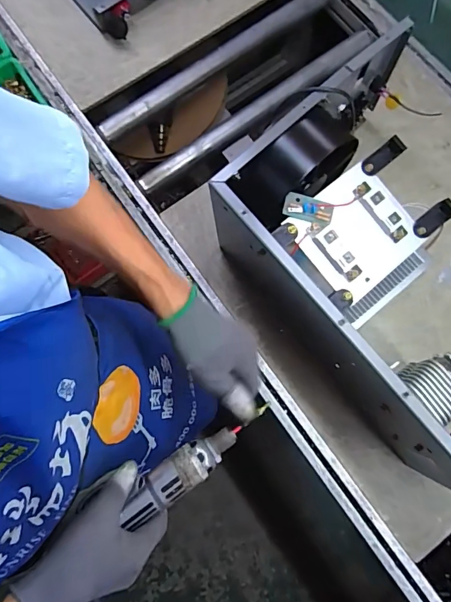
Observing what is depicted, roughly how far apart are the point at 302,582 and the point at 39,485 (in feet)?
4.102

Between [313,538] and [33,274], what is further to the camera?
[313,538]

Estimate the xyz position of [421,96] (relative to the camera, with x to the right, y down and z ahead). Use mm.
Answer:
(385, -404, 785)

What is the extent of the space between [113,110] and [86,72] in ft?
0.316

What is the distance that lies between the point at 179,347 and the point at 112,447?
0.492 ft

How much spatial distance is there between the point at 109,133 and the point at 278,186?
0.472 m

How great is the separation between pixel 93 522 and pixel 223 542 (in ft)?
3.577

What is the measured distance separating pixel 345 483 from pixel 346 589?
0.798m

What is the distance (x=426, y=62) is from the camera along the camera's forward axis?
798 millimetres

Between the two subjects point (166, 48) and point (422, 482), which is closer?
point (422, 482)

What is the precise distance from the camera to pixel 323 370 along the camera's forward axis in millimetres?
726

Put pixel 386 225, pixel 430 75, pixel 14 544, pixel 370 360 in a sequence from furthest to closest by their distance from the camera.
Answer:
pixel 430 75 > pixel 386 225 > pixel 370 360 > pixel 14 544

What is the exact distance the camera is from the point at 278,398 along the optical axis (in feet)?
2.369

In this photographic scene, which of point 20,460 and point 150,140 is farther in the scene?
point 150,140

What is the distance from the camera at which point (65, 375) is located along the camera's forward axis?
34.7cm

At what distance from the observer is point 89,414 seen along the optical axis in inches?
15.14

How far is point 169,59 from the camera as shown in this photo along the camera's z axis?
2.744 feet

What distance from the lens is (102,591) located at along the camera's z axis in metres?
0.422

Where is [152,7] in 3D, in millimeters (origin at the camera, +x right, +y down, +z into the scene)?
(-154, -626, 849)

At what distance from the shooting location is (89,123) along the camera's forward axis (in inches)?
32.27

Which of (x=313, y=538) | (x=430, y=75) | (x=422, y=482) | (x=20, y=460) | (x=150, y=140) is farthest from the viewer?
(x=313, y=538)

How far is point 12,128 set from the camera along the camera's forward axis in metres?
0.271

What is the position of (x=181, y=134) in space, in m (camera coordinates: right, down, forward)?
(-0.114, -0.440, 1.070)
